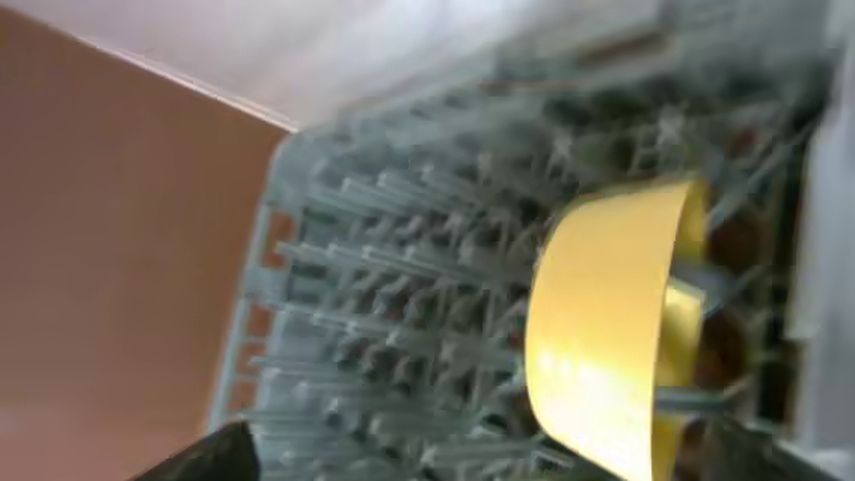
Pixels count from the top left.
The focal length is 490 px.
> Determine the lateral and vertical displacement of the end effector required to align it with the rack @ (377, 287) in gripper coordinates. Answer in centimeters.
10.0 to the left, 14.2 down
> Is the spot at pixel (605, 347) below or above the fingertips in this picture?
above
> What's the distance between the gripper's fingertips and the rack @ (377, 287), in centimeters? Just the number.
37.6
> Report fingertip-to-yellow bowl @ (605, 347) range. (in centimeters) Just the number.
7.9
